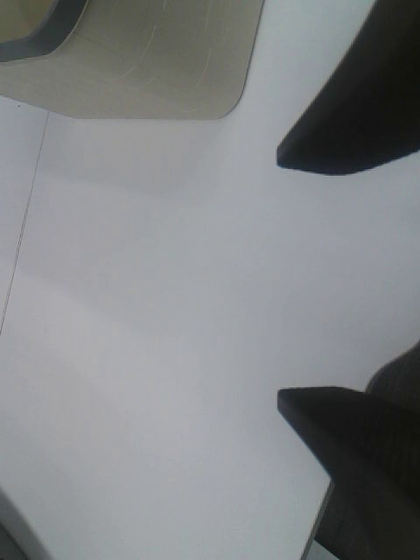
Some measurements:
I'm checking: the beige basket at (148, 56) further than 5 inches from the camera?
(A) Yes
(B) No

(A)

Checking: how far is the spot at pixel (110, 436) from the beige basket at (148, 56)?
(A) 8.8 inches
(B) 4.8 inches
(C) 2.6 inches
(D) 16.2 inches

(D)

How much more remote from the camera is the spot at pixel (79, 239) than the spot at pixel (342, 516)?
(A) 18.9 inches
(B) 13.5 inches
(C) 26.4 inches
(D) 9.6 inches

(D)

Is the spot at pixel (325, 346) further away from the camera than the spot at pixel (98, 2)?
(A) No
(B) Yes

(B)

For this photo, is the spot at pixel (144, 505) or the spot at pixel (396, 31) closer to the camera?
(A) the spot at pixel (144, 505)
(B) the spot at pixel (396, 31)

(B)

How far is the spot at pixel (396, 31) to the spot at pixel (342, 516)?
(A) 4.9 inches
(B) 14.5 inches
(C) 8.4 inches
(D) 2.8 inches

(B)

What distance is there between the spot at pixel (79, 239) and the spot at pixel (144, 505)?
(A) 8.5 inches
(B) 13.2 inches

(B)

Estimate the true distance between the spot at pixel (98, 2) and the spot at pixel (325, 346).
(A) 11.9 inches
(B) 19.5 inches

(A)

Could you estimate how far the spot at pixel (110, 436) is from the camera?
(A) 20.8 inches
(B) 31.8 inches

(A)

